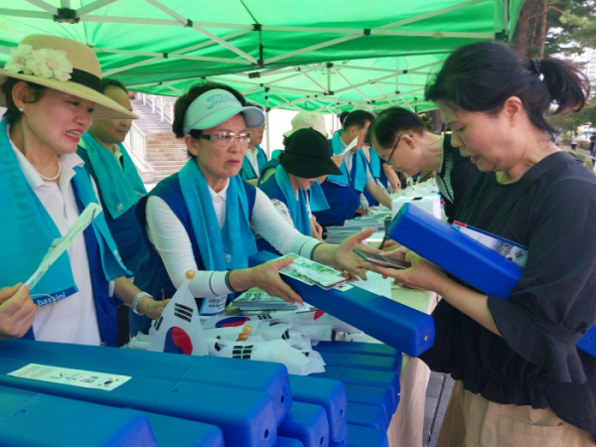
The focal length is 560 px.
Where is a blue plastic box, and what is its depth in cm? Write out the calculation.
Location: (368, 313)
Edge pixels: (248, 259), (433, 341)
Apparent size = sqrt((433 - 248)^2 + (341 - 259)^2) = 202 px
True size ≈ 44.7 cm
Depth = focal length * true size / apparent size = 560 * 44.7 / 202 = 123.9 cm
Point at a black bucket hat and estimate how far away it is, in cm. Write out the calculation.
Location: (308, 155)
Edge pixels: (287, 143), (341, 173)
Apparent size = sqrt((341 - 287)^2 + (173 - 143)^2) = 62 px
True size ≈ 25.3 cm
Depth = focal length * true size / apparent size = 560 * 25.3 / 62 = 228.5 cm
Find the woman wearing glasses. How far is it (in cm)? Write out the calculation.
Location: (220, 214)
Edge pixels: (194, 86), (222, 311)
Apparent size = sqrt((222 - 194)^2 + (311 - 86)^2) = 227 px
True size ≈ 65.3 cm
Depth = focal length * true size / apparent size = 560 * 65.3 / 227 = 161.1 cm
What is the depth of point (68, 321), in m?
1.365
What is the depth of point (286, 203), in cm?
231.4
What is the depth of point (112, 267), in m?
1.487
